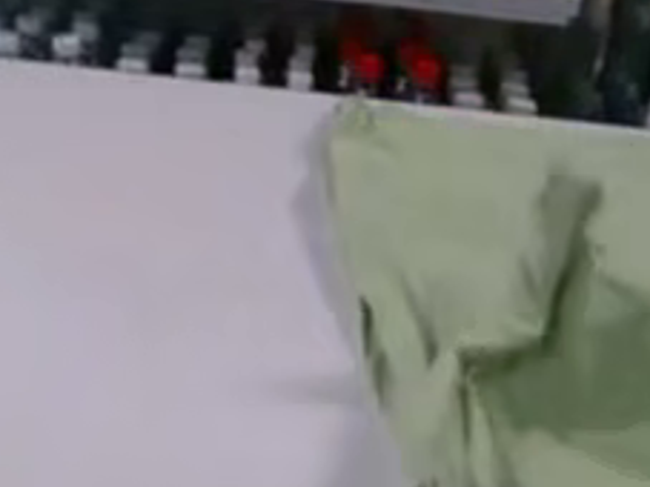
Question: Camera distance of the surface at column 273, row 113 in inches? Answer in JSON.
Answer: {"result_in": 19.8}

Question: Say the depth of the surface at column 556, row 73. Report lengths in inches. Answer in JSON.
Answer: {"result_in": 51.3}

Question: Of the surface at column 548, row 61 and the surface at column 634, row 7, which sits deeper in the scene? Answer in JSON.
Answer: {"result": "surface at column 548, row 61"}

